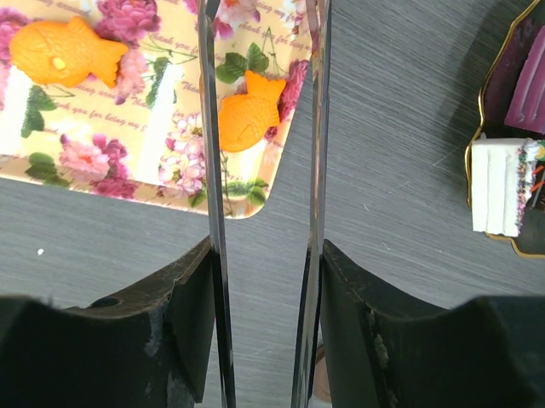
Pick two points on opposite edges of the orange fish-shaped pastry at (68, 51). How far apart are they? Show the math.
Actual span ≈ 3.6 cm
Edges: (68, 87), (69, 22)
Span in pixels = √((69 - 68)² + (87 - 22)²) = 65 px
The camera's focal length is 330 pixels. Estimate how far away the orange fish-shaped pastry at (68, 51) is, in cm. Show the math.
Depth = focal length × actual span / span in pixels = 330 × 3.6 / 65 = 18.3 cm
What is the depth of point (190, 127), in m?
0.236
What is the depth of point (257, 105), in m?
0.224
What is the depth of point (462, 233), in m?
0.320
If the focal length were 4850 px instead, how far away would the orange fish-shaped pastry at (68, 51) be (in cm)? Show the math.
Depth = focal length × actual span / span in pixels = 4850 × 3.6 / 65 = 268.6 cm
